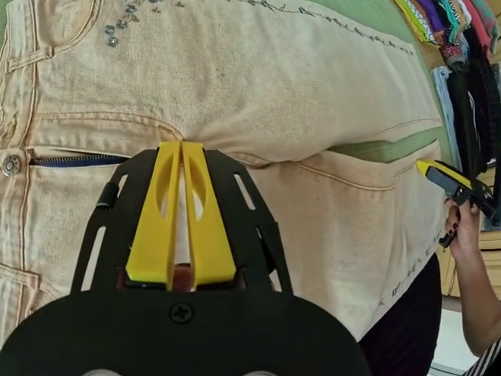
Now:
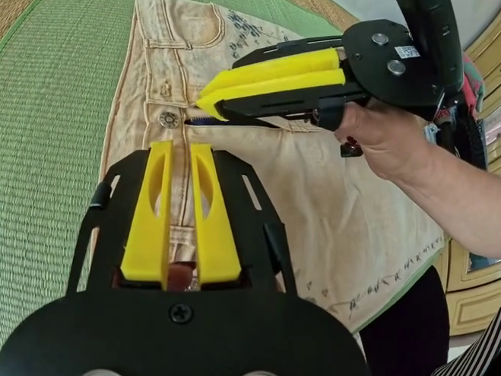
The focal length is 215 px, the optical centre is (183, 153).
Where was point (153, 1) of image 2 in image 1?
[22, 2]
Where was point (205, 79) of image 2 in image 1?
[61, 98]
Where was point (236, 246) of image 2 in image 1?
on the gripper
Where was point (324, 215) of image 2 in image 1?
hidden
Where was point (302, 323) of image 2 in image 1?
on the gripper
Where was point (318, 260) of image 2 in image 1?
hidden
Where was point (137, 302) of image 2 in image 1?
on the gripper
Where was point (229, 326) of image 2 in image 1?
on the gripper
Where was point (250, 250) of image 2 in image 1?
on the gripper
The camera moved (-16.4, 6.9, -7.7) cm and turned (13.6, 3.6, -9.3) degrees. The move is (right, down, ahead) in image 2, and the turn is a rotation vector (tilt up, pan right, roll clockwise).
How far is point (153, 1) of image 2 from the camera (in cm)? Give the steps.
Match in image 1: (22, 2)
Lens distortion: too large to triangulate
Depth ≈ 33.1 cm
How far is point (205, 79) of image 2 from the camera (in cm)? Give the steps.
Match in image 1: (61, 98)
Lens distortion: too large to triangulate
Depth ≈ 28.3 cm
